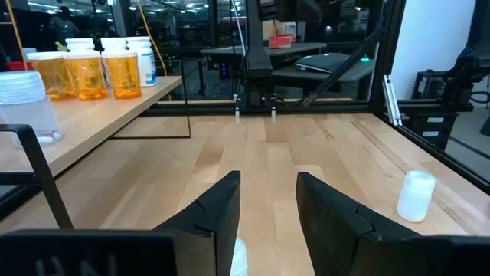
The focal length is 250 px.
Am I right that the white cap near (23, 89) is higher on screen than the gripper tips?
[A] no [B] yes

B

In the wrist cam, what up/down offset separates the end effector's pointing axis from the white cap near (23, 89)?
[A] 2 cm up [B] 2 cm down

A

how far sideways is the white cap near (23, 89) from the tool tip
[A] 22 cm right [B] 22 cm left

B

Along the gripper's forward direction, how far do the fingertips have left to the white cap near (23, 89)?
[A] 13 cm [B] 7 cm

A

